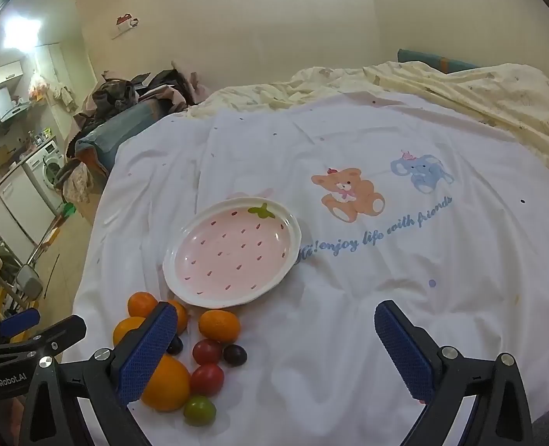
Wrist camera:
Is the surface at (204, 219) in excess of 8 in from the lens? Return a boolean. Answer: True
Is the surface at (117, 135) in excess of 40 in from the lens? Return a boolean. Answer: False
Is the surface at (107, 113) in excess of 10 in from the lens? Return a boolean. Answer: True
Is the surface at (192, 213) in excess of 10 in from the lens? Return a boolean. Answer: True
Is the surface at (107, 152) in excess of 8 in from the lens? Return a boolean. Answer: True
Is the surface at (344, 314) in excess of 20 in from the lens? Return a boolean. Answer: False
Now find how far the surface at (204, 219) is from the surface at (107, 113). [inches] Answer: 28.5 in.
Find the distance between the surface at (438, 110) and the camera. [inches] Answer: 22.3 in.
